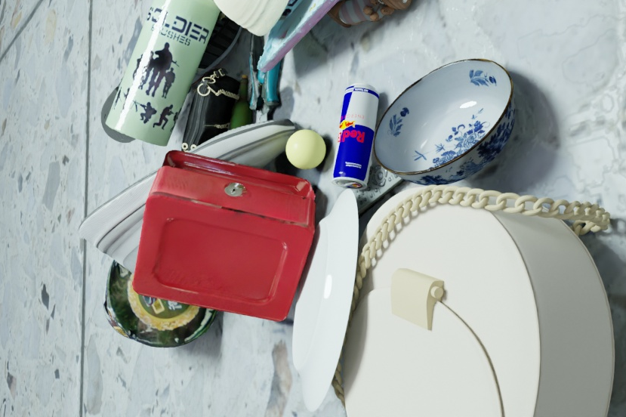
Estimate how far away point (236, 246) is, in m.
0.608
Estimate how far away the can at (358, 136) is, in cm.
62.7
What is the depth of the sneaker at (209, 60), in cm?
90.5
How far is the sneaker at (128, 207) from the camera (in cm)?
75.3
